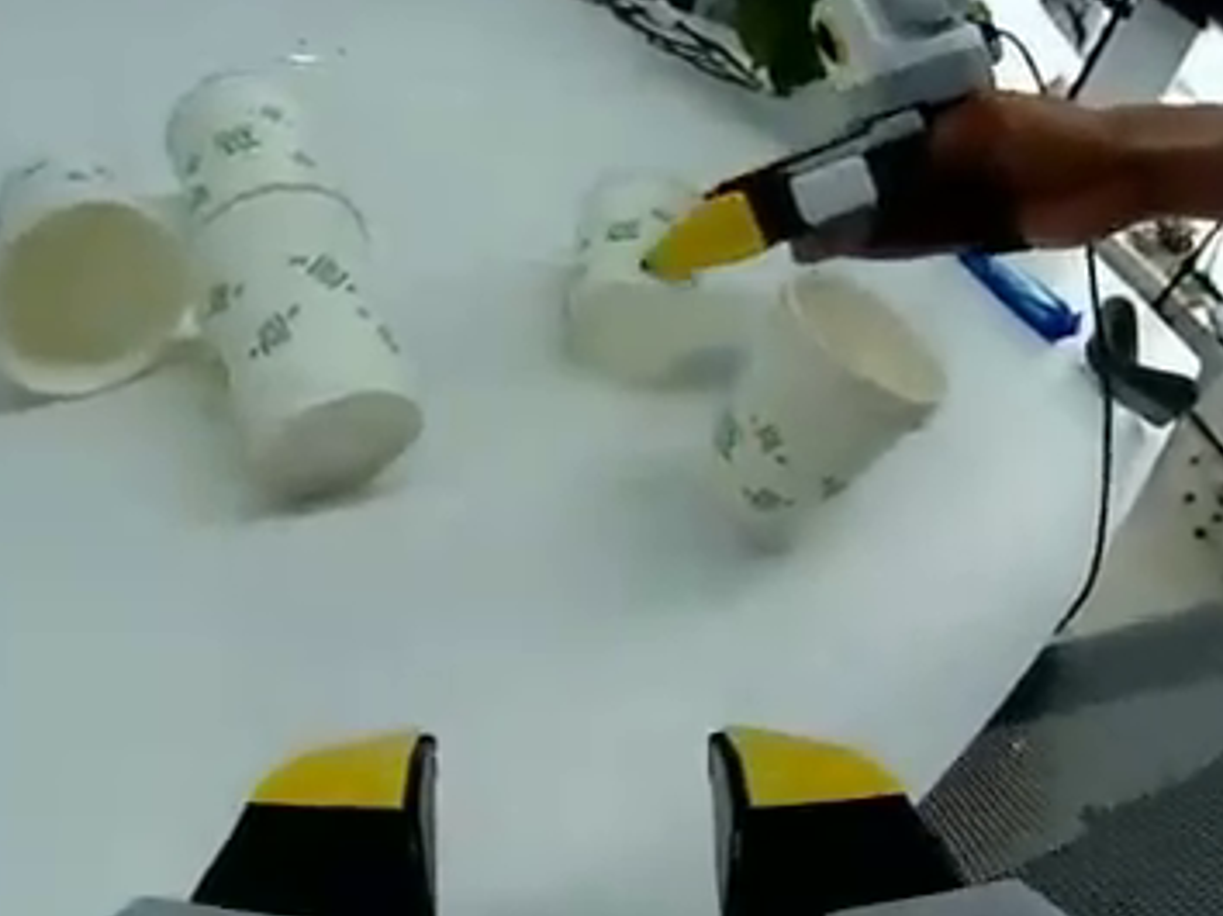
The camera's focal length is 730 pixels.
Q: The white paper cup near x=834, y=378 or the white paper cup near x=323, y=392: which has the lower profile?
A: The white paper cup near x=323, y=392.
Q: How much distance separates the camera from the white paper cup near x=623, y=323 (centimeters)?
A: 33.3 cm.
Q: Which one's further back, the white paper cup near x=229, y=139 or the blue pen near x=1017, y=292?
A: The blue pen.
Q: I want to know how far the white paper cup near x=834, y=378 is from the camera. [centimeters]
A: 23.1 cm.
